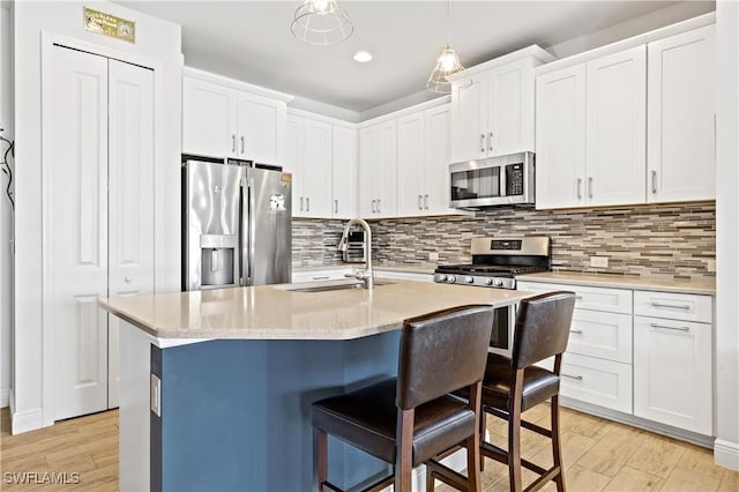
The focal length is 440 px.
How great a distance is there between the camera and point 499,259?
12.9ft

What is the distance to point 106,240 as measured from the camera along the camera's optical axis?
9.52 feet

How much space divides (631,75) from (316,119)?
286 cm

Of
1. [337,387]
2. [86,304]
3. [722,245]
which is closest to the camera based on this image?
[337,387]

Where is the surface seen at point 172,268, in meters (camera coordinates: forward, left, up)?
(3.20, 1.45, -0.17)

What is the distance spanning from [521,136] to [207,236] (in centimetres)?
254

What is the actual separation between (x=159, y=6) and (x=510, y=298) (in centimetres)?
291

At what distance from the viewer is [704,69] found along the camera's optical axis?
8.40 ft

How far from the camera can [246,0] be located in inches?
112

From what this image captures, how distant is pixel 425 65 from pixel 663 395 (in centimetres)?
307

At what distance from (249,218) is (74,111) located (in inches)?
53.1

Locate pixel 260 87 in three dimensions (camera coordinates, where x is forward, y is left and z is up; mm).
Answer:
(4031, 1010, 1470)

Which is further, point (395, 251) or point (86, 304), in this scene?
point (395, 251)

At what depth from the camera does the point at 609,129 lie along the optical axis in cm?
298

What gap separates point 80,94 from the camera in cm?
279

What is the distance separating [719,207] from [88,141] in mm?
3701

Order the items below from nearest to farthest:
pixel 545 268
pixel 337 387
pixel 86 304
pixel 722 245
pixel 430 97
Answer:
pixel 337 387 < pixel 722 245 < pixel 86 304 < pixel 545 268 < pixel 430 97

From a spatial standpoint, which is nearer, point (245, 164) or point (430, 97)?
point (245, 164)

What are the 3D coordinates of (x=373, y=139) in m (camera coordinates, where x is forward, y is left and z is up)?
(4.78, -0.04, 1.17)

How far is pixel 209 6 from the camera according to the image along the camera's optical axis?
2.91 metres

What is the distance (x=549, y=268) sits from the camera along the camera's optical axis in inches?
142

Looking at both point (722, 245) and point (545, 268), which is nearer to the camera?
point (722, 245)

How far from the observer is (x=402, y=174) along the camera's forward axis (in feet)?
14.8
